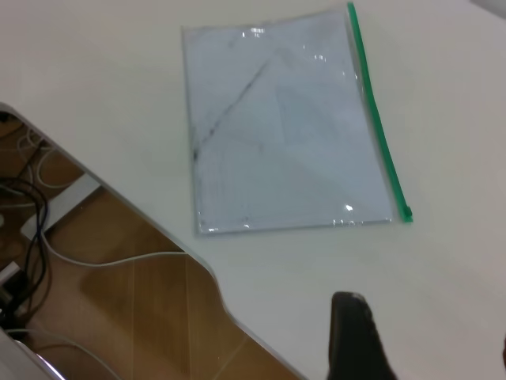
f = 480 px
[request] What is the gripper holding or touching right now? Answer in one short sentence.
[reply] The gripper doesn't appear to be holding anything.
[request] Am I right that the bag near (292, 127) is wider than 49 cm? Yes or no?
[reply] No.
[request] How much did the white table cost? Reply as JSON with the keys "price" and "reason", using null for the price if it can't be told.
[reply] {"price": null, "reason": "The photo does not show what the table cost."}
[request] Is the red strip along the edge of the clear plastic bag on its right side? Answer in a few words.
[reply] Right side, but it's green, not red.
